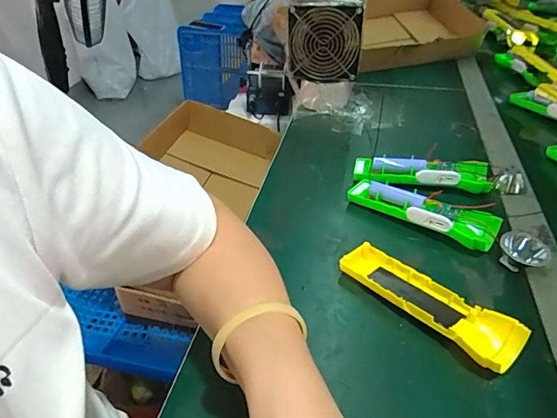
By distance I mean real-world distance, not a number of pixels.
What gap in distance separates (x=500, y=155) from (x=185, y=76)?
5.521ft

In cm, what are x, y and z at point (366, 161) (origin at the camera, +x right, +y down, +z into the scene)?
(11.9, -6.5, 60.2)

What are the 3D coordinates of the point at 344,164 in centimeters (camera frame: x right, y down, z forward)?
(9.1, -6.1, 60.6)

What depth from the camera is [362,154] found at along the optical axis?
0.61m

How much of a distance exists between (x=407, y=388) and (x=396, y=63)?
73.2 centimetres

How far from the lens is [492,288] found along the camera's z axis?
0.44 m

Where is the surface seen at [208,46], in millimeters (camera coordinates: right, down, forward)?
(-320, -740, 1957)

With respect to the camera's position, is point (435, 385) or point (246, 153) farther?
point (246, 153)

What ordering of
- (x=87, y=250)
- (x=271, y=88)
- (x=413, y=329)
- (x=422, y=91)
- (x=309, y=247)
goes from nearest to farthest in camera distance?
(x=87, y=250) < (x=413, y=329) < (x=309, y=247) < (x=422, y=91) < (x=271, y=88)

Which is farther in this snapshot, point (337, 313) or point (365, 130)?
point (365, 130)

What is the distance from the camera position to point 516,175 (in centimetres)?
56.9

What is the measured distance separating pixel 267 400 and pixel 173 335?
457 millimetres

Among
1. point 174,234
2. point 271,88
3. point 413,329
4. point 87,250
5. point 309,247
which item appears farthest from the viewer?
point 271,88

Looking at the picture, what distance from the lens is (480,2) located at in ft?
4.13

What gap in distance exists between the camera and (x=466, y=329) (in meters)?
0.39

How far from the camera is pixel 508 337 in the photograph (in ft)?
1.23

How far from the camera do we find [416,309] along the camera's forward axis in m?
0.39

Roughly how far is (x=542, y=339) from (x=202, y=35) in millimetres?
1873

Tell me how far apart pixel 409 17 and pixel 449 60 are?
20.0 cm

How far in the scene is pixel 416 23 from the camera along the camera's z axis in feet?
3.49

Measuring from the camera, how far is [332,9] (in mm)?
691

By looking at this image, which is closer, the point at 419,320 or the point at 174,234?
the point at 174,234

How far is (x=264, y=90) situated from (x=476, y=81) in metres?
0.49
